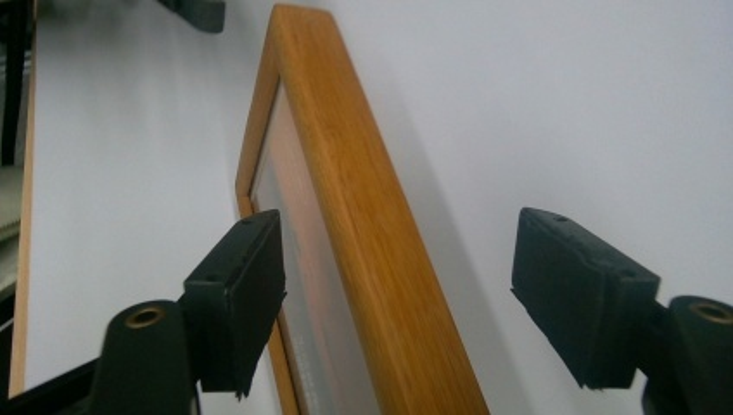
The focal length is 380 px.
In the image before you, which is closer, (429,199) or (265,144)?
(265,144)

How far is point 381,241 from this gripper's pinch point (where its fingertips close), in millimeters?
37

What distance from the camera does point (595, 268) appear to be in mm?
70

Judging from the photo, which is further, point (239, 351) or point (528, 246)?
point (528, 246)

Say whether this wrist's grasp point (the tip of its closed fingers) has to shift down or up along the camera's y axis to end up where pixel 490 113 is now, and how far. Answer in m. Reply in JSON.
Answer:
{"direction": "up", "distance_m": 0.066}

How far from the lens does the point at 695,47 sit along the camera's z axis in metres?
0.252

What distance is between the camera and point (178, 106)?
24.5cm

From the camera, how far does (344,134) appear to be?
0.087 m

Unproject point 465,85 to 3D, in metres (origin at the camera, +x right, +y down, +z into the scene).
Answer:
(0.065, -0.079, 0.245)

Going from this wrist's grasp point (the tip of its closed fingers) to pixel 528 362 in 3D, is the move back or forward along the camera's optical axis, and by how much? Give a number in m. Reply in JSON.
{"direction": "forward", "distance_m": 0.074}

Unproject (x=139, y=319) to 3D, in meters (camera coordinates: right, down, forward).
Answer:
(-0.038, 0.019, 0.063)

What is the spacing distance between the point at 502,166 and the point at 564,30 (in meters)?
0.120

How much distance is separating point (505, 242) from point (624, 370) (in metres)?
0.141

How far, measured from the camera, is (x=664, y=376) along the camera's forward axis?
6.2 centimetres

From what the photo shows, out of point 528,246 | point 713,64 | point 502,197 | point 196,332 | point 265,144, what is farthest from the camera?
point 713,64

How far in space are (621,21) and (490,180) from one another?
0.530ft

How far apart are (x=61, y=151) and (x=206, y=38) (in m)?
0.119

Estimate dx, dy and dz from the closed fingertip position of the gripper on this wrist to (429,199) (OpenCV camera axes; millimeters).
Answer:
(28, -11, 105)

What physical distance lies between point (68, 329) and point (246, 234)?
18.5 centimetres

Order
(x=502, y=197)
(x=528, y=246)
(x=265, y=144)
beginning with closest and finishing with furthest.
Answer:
(x=528, y=246), (x=265, y=144), (x=502, y=197)

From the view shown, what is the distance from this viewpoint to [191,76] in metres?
0.253

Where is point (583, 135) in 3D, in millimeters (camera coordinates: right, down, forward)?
(134, -44, 230)

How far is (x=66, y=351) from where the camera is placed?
0.193 m

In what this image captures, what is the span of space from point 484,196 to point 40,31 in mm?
332

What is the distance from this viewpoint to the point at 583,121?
234mm

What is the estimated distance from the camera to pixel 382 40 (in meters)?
0.259

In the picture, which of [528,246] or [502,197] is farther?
[502,197]
